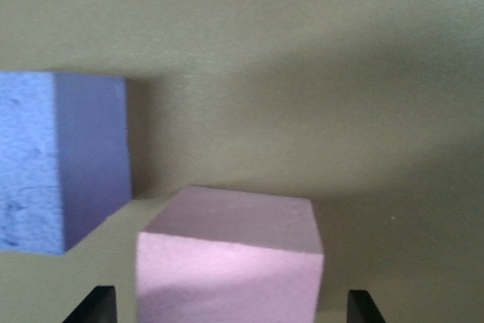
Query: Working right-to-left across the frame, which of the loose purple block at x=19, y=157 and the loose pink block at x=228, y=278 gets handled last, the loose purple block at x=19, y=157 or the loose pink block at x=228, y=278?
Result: The loose purple block.
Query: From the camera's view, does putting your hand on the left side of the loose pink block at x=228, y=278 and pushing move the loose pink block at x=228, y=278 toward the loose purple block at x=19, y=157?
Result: No.
